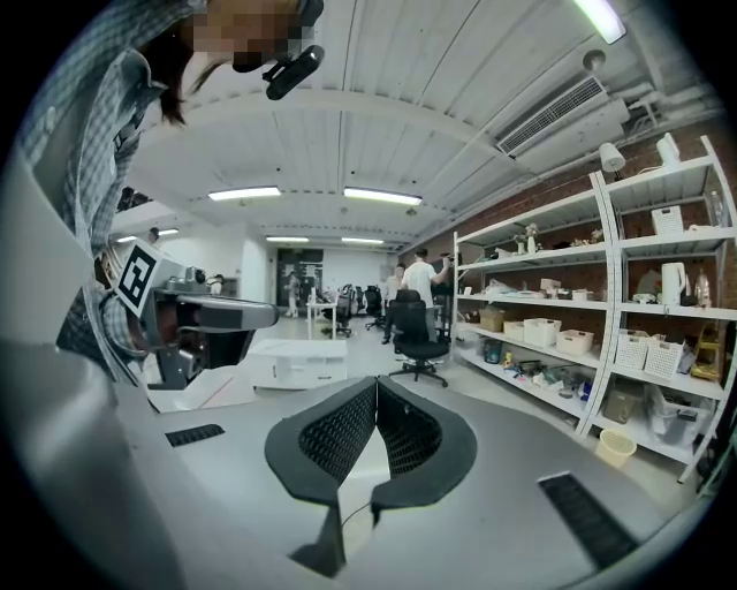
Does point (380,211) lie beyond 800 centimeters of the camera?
No.
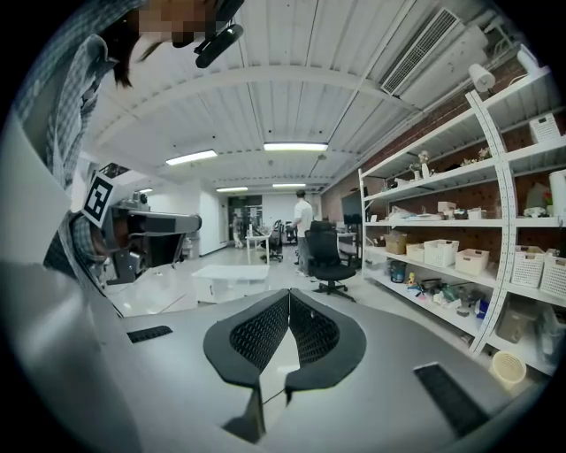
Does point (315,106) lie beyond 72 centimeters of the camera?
Yes.
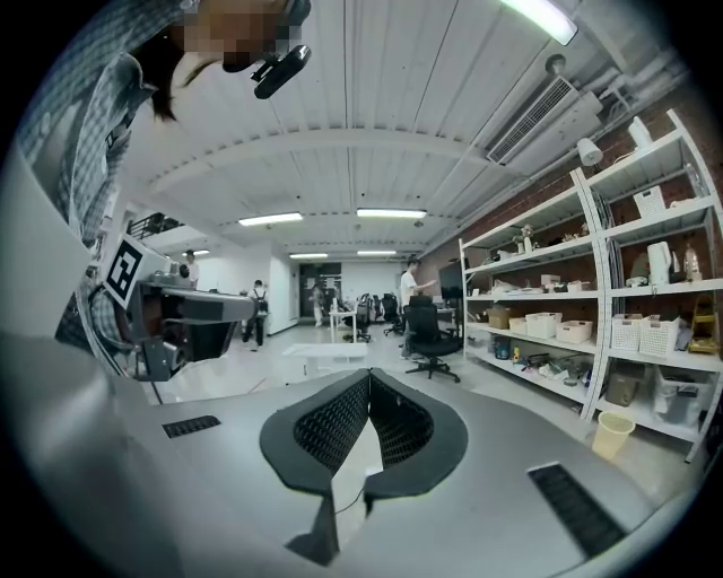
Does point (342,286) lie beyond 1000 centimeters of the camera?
No.
